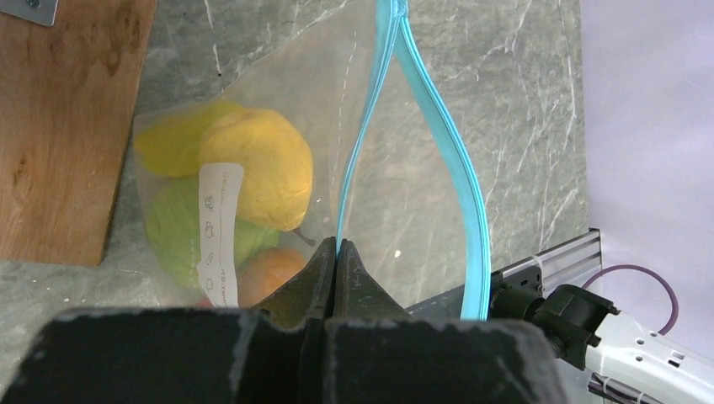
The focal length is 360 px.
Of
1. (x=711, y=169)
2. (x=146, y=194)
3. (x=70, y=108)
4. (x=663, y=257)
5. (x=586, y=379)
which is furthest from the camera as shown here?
(x=586, y=379)

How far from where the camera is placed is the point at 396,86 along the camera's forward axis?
0.429m

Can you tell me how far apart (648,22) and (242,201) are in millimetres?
661

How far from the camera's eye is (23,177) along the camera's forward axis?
0.855 ft

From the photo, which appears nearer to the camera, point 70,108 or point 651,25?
point 70,108

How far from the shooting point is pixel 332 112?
0.391 metres

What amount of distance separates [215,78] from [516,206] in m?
0.450

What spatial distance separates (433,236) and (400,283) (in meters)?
0.075

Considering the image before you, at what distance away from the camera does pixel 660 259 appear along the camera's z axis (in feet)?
1.960

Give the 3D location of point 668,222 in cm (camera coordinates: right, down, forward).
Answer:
(50.1, 2.9, 57.6)

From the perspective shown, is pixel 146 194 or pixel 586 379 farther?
pixel 586 379

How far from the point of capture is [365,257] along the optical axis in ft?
1.390

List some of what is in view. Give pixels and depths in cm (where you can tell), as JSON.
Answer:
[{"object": "grainy wooden board", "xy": [59, 126], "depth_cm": 26.9}, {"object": "teal zipper", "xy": [471, 194]}, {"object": "smooth yellow fruit", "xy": [253, 164], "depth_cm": 21.6}]

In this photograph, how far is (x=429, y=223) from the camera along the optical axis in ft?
1.538

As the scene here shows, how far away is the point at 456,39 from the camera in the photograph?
1.544ft

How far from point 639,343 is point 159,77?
538 millimetres

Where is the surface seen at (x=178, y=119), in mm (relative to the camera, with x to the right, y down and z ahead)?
(-153, -73, 310)

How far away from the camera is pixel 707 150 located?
1.689 ft
